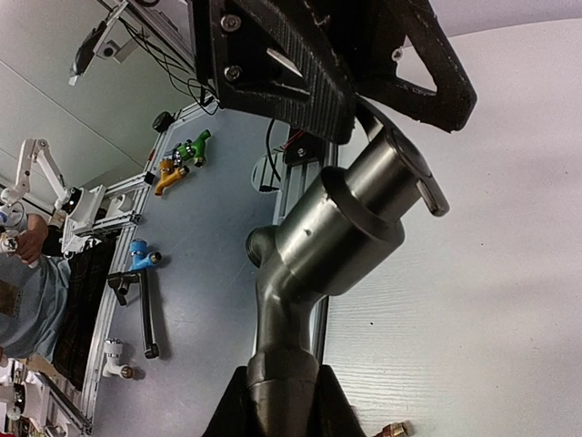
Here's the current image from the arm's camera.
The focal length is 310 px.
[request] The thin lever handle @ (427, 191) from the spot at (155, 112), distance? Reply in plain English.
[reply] Around 163.3 centimetres.
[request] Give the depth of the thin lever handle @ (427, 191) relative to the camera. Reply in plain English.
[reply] Depth: 7.0 centimetres.
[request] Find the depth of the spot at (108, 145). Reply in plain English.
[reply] Roughly 162.0 centimetres.
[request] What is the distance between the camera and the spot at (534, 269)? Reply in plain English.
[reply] I'd estimate 26.6 centimetres.
